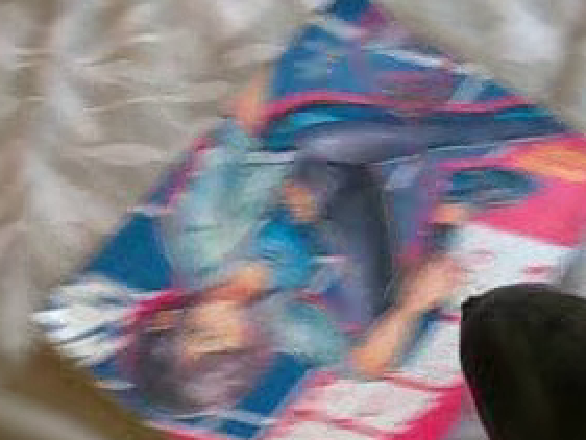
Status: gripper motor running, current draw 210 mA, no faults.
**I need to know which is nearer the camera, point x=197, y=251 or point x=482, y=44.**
Closer: point x=197, y=251

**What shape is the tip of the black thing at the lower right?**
Its tip is rounded.

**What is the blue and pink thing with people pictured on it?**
It looks like a magazine or a similar printed item.

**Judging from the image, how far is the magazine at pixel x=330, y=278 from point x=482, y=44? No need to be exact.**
Close to 0.12 m.

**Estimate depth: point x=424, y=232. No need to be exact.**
The camera is 0.31 m from point x=424, y=232.

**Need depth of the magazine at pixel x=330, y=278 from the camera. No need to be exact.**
It's roughly 0.30 m from the lens.

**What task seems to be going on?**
The gripper seems to be reaching for a colorful printed item lying on a pale, wrinkled surface.

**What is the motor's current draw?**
The motor's current draw is 210 mA.

